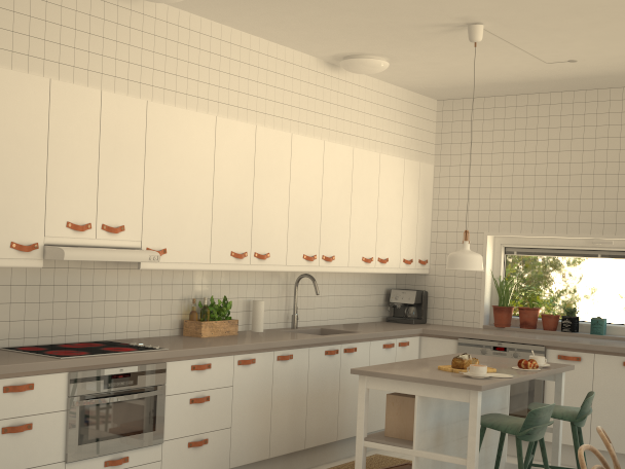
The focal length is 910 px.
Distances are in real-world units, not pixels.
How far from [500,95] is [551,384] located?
2471 millimetres

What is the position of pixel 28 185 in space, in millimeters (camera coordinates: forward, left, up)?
(4501, 1411, 242)

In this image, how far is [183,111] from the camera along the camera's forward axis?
5421 millimetres

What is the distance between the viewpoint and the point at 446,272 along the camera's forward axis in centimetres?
799

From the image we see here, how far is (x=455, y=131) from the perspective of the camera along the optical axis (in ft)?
26.3

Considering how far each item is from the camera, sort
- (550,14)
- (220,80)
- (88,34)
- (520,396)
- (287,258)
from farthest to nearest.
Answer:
(520,396) → (287,258) → (220,80) → (550,14) → (88,34)

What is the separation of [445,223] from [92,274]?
3.68 meters

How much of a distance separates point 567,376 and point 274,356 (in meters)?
2.34

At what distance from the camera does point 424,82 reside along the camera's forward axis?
7342 mm

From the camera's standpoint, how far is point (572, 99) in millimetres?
7436

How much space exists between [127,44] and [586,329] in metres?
4.40

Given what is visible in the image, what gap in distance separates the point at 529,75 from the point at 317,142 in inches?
67.1

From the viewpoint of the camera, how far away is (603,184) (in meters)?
7.25

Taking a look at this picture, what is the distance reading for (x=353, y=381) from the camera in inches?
261

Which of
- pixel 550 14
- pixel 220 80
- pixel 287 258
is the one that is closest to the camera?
pixel 550 14

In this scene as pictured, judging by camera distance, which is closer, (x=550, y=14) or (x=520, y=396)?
(x=550, y=14)

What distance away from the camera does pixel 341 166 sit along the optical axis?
6857 millimetres

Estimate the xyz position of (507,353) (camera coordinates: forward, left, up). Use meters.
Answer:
(7.02, -1.50, -0.91)

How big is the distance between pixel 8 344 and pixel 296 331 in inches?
97.4

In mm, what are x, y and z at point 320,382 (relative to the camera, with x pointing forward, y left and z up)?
(6284, -53, -1023)

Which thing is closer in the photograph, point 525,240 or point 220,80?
point 220,80

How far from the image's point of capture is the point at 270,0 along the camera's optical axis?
5.13 metres

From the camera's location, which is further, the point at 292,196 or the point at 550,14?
the point at 292,196
